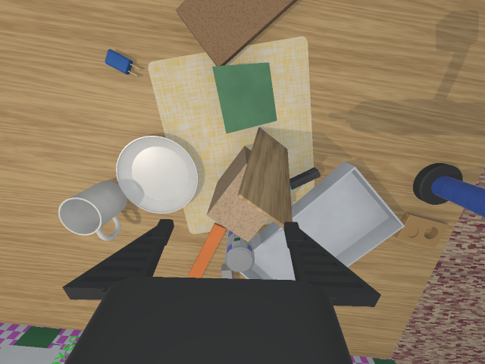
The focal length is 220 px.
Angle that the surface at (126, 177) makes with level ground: 31 deg
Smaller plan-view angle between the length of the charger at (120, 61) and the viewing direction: 61 deg
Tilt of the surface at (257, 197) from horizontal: 75 deg
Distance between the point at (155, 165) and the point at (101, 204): 0.12 m
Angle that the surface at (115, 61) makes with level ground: 0 deg
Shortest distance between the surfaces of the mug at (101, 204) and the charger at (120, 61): 0.22 m
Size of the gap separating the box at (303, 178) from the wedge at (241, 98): 0.12 m
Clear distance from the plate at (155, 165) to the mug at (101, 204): 0.01 m
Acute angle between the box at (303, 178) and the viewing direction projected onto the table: 64 deg
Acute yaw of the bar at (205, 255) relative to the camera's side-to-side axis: 64 deg
